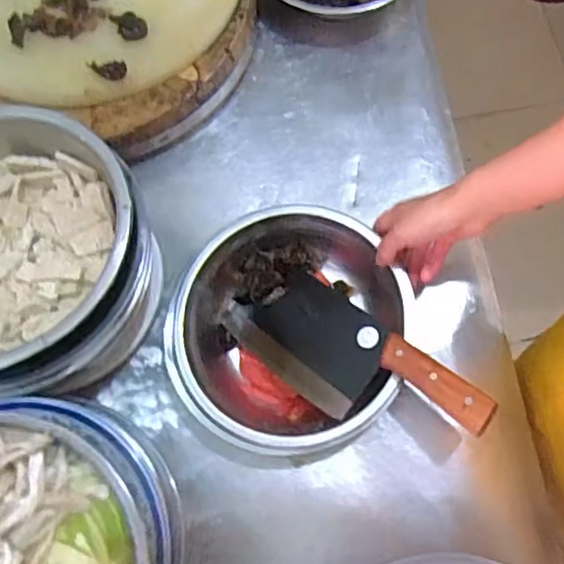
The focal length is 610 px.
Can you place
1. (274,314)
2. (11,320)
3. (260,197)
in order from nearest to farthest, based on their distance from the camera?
(11,320) < (274,314) < (260,197)

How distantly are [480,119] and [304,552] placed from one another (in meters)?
1.313

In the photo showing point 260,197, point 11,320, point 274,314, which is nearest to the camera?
point 11,320

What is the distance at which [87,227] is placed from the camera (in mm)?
610

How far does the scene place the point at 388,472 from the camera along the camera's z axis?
0.638 meters

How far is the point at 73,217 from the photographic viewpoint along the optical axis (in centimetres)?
62.1

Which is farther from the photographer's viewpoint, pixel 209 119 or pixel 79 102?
pixel 209 119

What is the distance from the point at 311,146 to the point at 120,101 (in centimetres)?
22.4

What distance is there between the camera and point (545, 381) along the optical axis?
60.8 centimetres

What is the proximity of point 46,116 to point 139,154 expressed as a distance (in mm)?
176

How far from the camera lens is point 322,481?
2.117 feet

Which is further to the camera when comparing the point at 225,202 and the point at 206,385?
the point at 225,202

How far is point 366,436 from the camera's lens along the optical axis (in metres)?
0.645

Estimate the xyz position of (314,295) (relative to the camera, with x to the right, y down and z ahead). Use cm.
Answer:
(3.6, 1.1, 63.9)

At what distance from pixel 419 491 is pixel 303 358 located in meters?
0.178

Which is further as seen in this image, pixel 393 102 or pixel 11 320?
pixel 393 102

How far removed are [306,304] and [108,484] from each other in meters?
0.242

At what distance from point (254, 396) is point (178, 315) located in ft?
0.365

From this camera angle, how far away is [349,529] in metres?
0.640

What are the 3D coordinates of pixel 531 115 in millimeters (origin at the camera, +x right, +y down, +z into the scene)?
(697, -463, 1594)

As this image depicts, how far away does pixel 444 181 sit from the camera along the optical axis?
2.321 feet

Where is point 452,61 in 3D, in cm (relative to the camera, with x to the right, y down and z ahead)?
(53.0, -68.6, 178.4)

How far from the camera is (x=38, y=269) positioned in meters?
0.598
